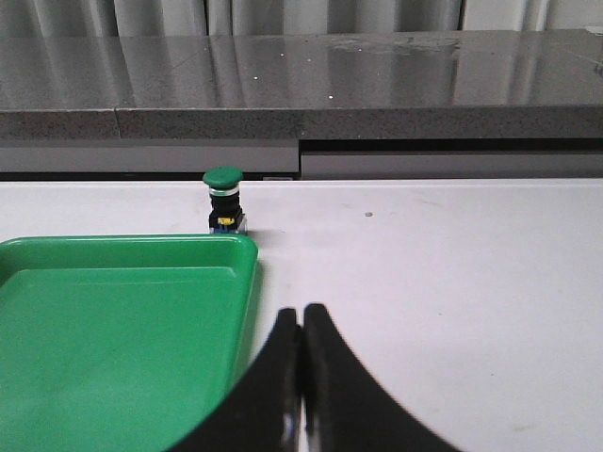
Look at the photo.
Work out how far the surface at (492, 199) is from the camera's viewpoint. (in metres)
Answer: 0.547
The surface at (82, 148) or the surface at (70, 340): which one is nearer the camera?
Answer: surface at (70, 340)
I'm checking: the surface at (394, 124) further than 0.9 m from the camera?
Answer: No.
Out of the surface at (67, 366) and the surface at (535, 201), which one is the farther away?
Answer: surface at (535, 201)
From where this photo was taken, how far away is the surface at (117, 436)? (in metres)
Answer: 0.289
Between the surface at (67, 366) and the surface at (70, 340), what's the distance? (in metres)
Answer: 0.028
